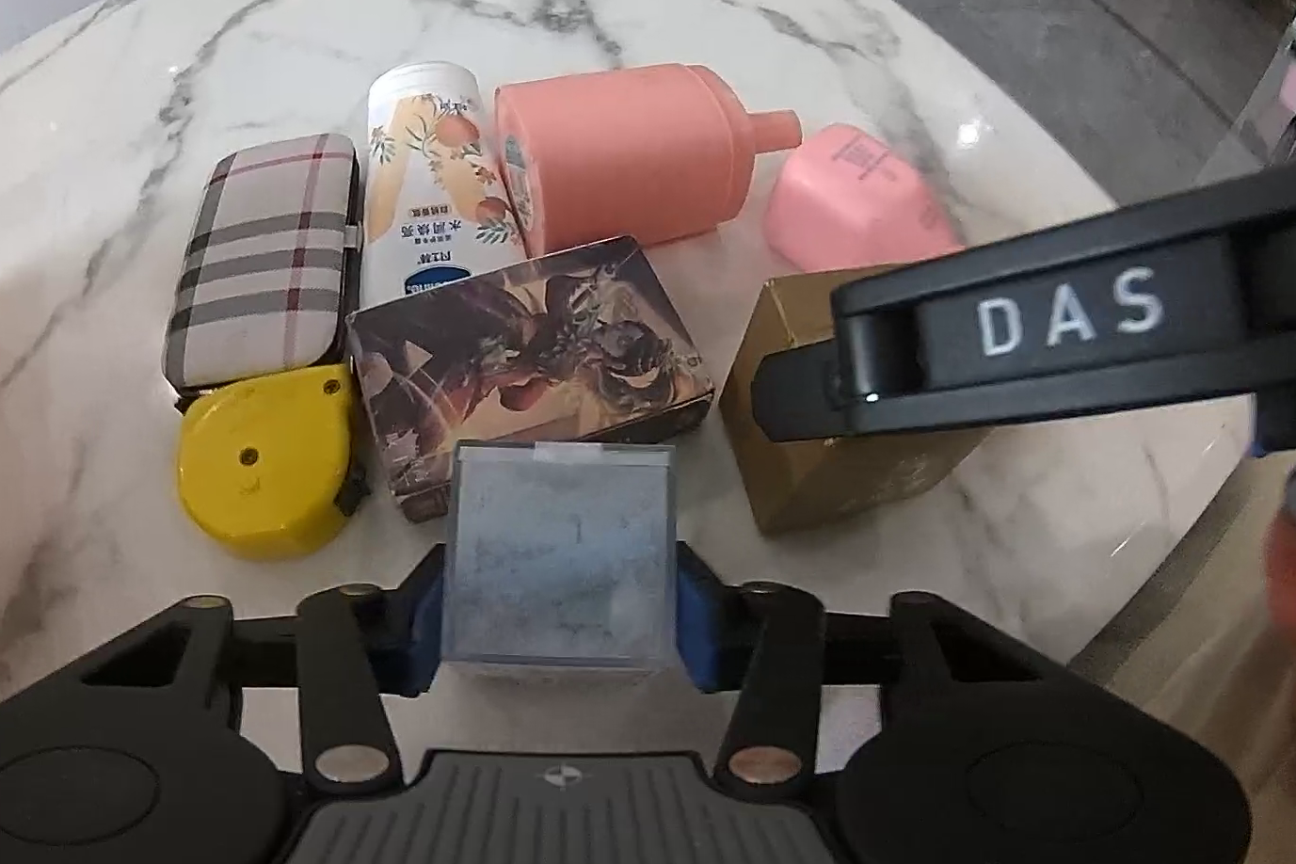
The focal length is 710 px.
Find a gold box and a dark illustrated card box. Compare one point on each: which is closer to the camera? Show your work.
Gold box: pixel (840, 478), depth ≈ 15.0 cm
Dark illustrated card box: pixel (530, 356), depth ≈ 18.0 cm
Comparison: 15.0 < 18.0
Answer: gold box
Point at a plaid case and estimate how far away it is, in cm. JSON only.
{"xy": [267, 272], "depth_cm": 19.9}
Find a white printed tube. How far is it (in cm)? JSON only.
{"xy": [425, 178], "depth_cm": 22.0}
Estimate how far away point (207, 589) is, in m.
0.17
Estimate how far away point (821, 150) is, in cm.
20.1
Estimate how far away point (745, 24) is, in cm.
31.1
